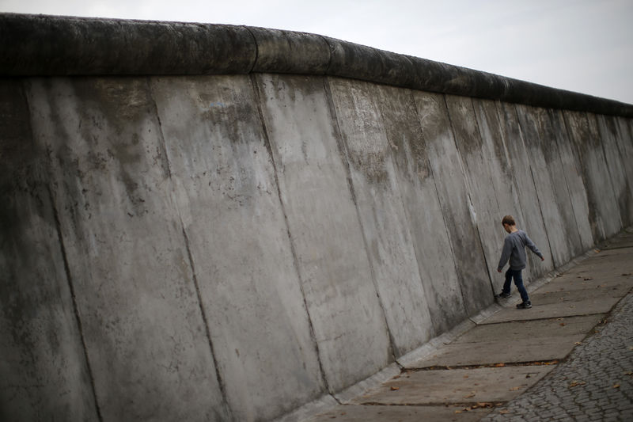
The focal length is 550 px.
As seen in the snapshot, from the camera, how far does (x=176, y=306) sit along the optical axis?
467 centimetres

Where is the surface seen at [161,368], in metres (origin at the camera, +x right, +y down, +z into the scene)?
(-1.25, 1.27, 4.44)

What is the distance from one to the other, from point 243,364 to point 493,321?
4.58 meters

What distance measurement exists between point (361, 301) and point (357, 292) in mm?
118

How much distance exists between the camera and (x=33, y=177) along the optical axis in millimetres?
4172

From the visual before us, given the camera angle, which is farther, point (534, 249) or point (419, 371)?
point (534, 249)

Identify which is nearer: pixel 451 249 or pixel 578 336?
pixel 578 336

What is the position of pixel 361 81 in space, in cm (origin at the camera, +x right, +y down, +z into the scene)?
(60, -173, 735)

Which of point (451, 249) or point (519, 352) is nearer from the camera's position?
point (519, 352)

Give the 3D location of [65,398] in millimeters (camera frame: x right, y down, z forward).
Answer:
(-1808, 1350, 3961)

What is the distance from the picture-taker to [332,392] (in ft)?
18.3

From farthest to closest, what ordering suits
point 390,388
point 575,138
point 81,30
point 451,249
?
1. point 575,138
2. point 451,249
3. point 390,388
4. point 81,30

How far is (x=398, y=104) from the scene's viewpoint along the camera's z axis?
318 inches

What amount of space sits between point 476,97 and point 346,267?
5.79 m

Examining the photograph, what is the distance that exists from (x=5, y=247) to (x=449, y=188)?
21.1 ft

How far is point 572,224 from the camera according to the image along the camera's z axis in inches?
509

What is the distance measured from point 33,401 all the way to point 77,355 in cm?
42

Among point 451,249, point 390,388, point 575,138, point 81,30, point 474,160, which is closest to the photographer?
point 81,30

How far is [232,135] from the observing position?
545 cm

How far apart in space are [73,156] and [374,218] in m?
3.67

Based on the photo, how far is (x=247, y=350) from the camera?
198 inches

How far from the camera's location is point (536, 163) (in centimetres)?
1209

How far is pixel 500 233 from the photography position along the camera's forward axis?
9.77 m
